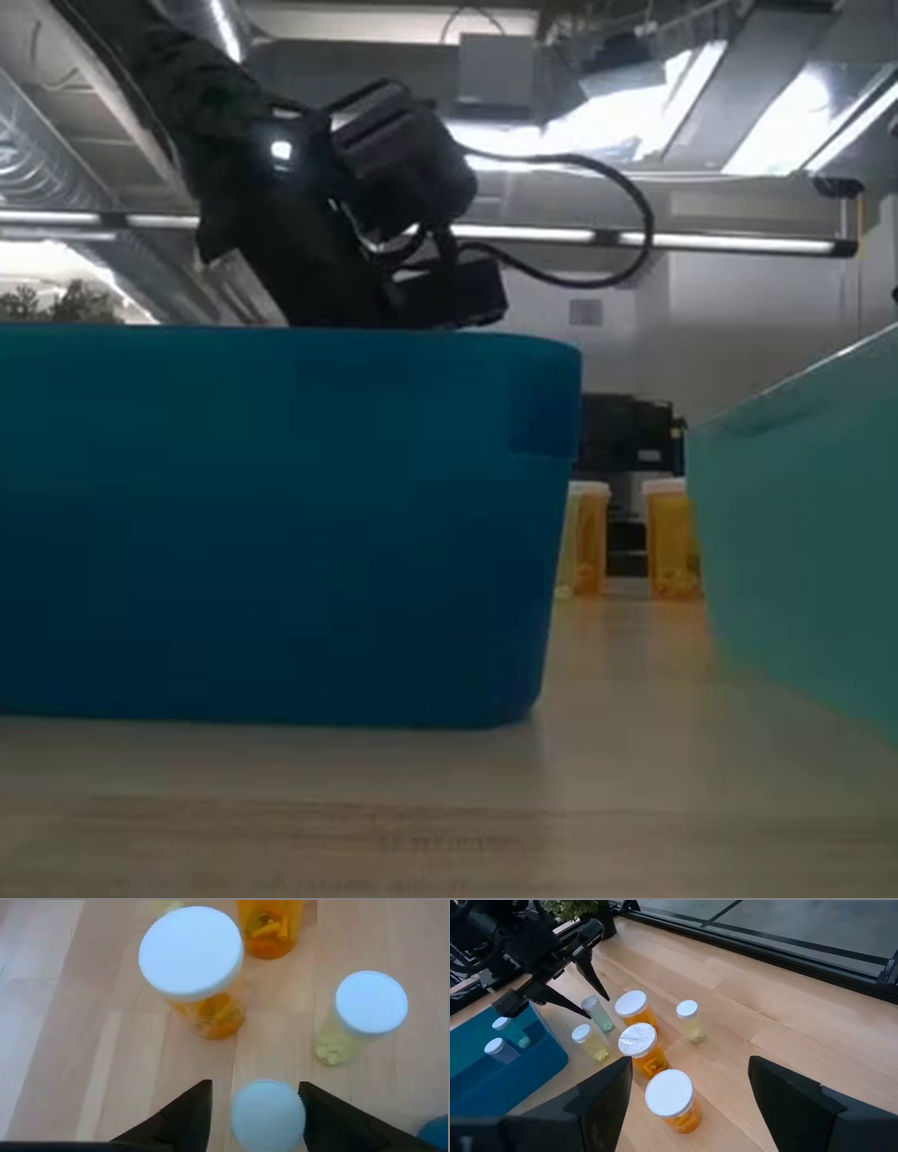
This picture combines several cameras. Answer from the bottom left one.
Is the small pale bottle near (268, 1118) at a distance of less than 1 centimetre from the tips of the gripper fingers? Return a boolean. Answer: False
